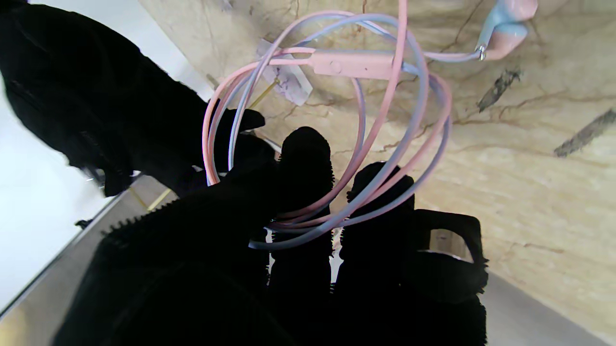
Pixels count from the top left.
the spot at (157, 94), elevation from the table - 14.6 centimetres
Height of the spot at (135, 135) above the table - 17.5 centimetres
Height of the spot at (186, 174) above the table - 17.3 centimetres
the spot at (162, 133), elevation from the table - 16.3 centimetres
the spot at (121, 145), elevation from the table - 18.6 centimetres
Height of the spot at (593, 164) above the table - 0.0 centimetres
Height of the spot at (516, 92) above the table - 0.0 centimetres
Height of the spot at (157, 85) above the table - 14.0 centimetres
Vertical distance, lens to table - 15.2 centimetres
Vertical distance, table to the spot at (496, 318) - 4.7 centimetres
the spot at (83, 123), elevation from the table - 19.0 centimetres
